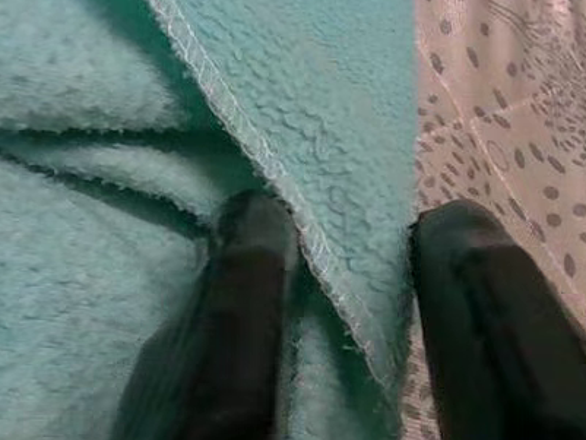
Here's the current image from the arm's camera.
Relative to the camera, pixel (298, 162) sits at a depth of 10.4 centimeters.
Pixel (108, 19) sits 9.3 centimeters from the camera.
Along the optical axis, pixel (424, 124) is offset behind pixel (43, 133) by 7.3 centimeters.
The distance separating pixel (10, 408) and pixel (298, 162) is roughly 5.7 centimeters.
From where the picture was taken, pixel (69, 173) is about 9.7 centimeters away.
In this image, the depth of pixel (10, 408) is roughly 8.4 centimeters.
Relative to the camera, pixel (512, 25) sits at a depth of 22.8 centimeters.
